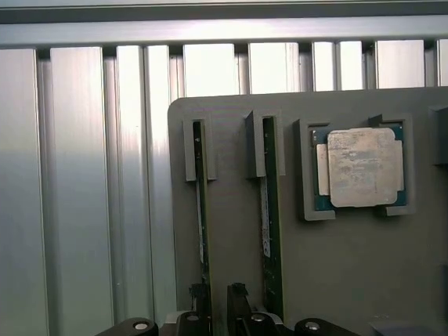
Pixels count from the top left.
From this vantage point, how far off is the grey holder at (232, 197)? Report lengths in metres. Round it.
Approx. 0.18 metres

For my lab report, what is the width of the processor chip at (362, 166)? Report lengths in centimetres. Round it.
Approx. 5 centimetres

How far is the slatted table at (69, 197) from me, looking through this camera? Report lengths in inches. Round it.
Approx. 7 inches

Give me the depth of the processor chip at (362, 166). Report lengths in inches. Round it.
Approx. 7 inches

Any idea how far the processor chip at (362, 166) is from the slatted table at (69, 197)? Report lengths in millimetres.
Approx. 172 millimetres

